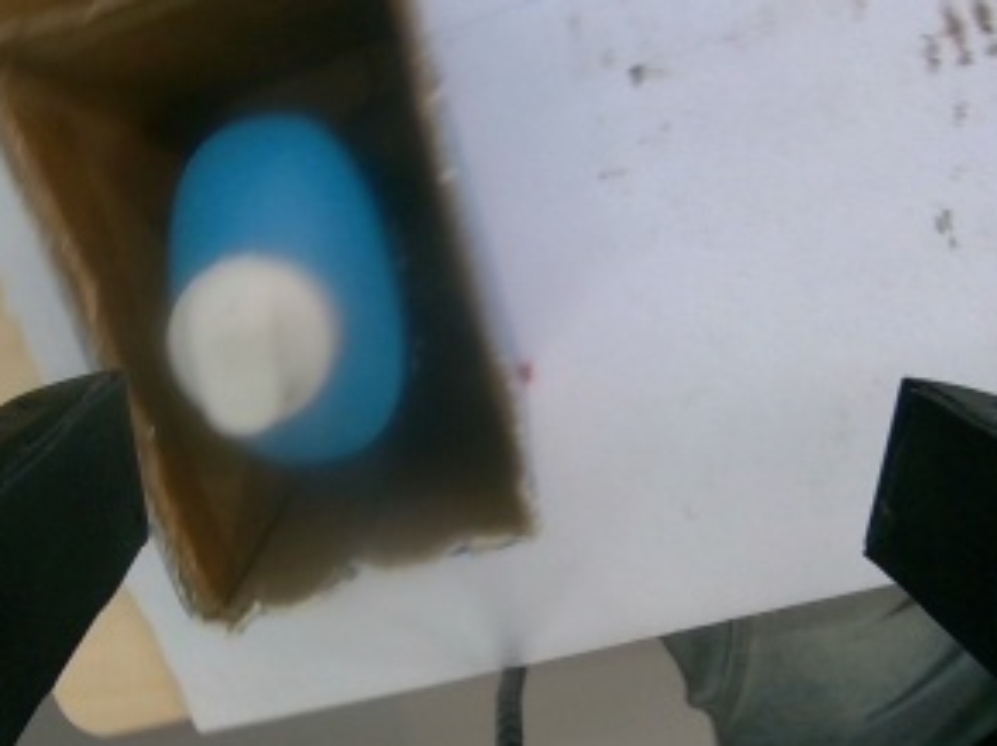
The white cap near (256, 317) — how wide is it in reality? Use m. Digits only.
=> 0.033
Of the box near (128, 49) and the white cap near (256, 317), which lies nearer to the camera?
=> white cap
